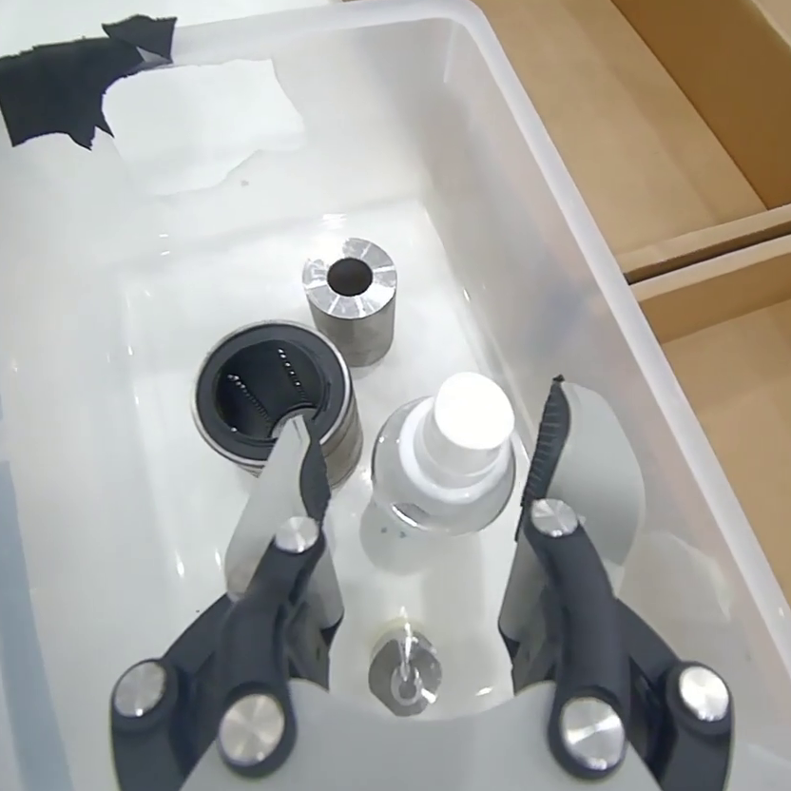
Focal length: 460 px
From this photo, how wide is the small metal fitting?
Roughly 3.3 cm.

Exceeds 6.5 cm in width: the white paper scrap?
No.

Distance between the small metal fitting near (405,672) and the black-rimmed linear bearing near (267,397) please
It comes to 12.8 cm.

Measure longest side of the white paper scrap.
Best guess, 7.0 cm.

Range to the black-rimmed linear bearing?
I'd estimate 18.6 cm.

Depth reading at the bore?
It's 18.0 cm away.

